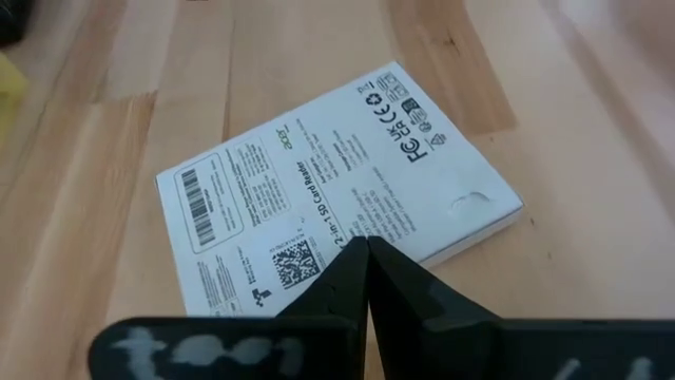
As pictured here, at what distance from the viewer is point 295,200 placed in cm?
12.2

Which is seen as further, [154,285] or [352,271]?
[154,285]

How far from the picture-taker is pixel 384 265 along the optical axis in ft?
0.275

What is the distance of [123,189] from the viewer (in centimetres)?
15.5

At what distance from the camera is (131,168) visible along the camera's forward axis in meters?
0.160

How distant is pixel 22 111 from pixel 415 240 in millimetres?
234

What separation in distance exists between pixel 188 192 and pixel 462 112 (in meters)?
0.113

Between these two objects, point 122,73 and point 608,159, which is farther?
point 122,73

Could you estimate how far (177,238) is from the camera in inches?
4.77

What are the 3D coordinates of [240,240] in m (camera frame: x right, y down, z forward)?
(-0.034, 0.016, 0.117)

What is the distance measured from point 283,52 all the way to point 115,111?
0.311 ft

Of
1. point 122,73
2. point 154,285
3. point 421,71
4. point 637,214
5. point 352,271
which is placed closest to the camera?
point 352,271

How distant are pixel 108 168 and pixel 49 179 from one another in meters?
0.033

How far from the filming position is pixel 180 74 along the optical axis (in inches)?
7.17

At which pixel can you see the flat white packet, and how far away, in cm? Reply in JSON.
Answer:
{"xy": [338, 190], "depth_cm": 12.1}

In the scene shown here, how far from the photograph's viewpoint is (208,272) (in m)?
0.113

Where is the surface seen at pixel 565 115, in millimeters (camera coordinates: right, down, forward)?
(86, -29, 128)

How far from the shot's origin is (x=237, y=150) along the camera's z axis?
135mm
